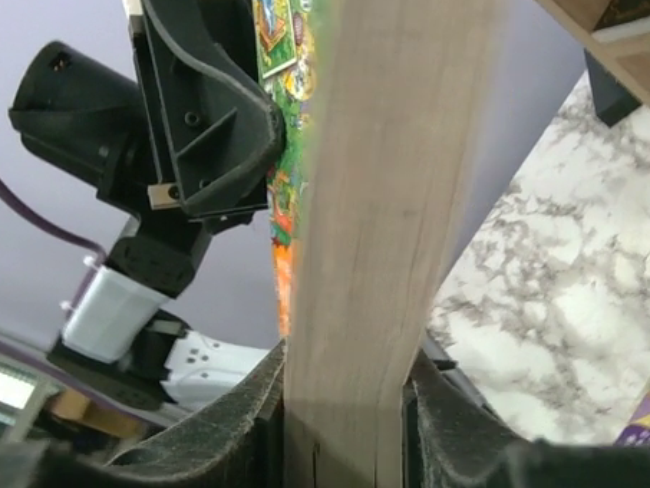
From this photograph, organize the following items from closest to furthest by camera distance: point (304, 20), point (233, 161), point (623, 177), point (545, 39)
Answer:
point (304, 20) → point (233, 161) → point (623, 177) → point (545, 39)

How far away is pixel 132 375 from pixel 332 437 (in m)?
0.51

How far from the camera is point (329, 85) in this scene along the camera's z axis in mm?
86

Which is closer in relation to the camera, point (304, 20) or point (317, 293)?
point (317, 293)

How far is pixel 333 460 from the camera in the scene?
10.3 cm

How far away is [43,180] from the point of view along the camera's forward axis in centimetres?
72.5

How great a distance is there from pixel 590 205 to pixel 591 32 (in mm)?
305

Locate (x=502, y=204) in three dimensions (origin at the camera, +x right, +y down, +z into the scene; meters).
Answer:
(0.248, -0.055, 0.770)

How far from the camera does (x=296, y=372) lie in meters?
0.10

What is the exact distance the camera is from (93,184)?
361 millimetres

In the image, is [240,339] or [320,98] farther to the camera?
[240,339]

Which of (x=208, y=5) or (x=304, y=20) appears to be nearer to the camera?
(x=304, y=20)

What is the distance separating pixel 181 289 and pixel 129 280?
0.05 metres

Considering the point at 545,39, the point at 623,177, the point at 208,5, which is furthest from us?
the point at 545,39

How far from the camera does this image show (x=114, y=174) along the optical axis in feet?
1.10

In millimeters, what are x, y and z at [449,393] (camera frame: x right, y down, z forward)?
(22, 27, 98)

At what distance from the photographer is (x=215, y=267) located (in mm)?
792

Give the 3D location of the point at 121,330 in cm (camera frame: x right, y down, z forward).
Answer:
(-17.8, 7.7, 50.7)

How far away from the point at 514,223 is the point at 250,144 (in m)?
0.58

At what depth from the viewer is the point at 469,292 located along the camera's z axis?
73.3cm

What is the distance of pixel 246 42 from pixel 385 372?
0.20 metres

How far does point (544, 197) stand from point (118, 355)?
0.52m

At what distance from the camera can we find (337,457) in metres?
0.10
